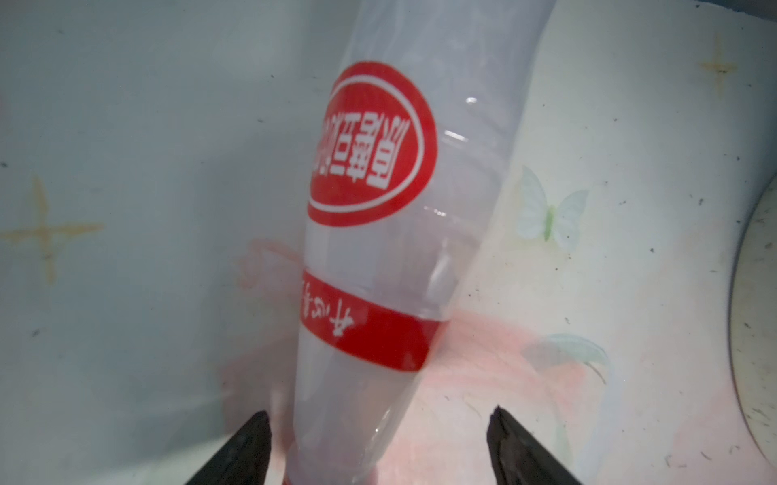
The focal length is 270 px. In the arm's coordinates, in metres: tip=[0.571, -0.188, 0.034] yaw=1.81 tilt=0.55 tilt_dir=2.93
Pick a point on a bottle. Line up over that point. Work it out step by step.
Bottle: at (422, 118)
Going straight down, the gripper lands at: (368, 391)
Error right in the image: about 0.004 m
Error up in the image: about 0.083 m
Image right, in the arm's axes = (cos(yaw), sin(yaw)) = (cos(1.81), sin(1.81)) = (-0.237, 0.972)
Image up, in the arm's axes = (-sin(yaw), cos(yaw)) = (-0.972, -0.237)
Move = error right * image right + error up * image up = 0.004 * (-0.237, 0.972) + 0.083 * (-0.972, -0.237) = (-0.082, -0.016) m
New position = tip + move = (0.571, -0.188) + (-0.082, -0.016) = (0.489, -0.204) m
Length of the move = sqrt((-0.082)^2 + (-0.016)^2) = 0.084 m
Lined up before moving (within 0.02 m)? 0.084 >= 0.02, so no
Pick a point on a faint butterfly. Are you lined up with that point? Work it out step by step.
Faint butterfly: at (546, 221)
Going straight down, the gripper lands at: (368, 391)
Error right in the image: about 0.090 m
Error up in the image: about 0.069 m
Image right, in the arm's axes = (cos(yaw), sin(yaw)) = (cos(1.81), sin(1.81)) = (-0.237, 0.972)
Image up, in the arm's axes = (-sin(yaw), cos(yaw)) = (-0.972, -0.237)
Move = error right * image right + error up * image up = 0.090 * (-0.237, 0.972) + 0.069 * (-0.972, -0.237) = (-0.088, 0.071) m
New position = tip + move = (0.571, -0.188) + (-0.088, 0.071) = (0.483, -0.117) m
Length of the move = sqrt((-0.088)^2 + 0.071^2) = 0.113 m
Lined up (within 0.02 m)? 0.113 >= 0.02, so no
